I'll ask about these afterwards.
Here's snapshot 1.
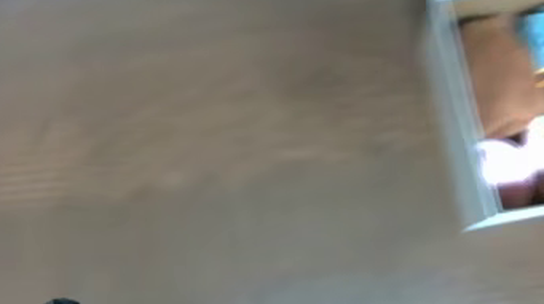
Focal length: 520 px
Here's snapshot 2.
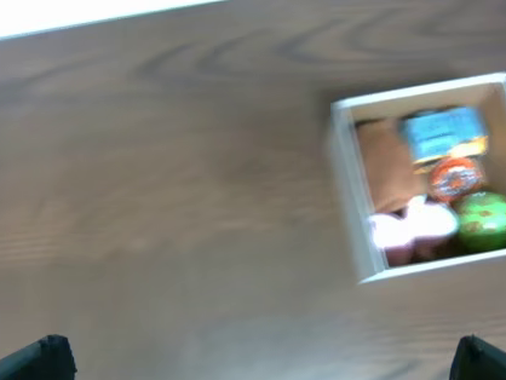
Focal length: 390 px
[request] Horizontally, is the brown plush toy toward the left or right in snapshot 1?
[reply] Right.
